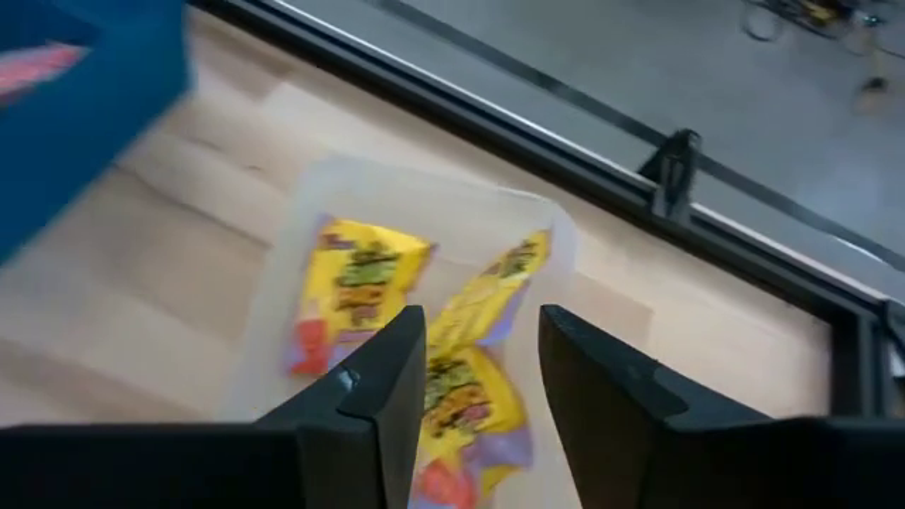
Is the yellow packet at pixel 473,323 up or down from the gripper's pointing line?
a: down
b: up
a
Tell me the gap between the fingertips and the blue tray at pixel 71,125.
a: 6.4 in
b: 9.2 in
b
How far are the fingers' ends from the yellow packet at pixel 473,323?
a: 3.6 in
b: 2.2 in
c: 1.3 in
a
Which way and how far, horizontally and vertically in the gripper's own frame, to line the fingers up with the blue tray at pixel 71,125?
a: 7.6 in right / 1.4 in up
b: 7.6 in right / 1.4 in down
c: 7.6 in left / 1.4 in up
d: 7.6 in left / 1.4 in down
c
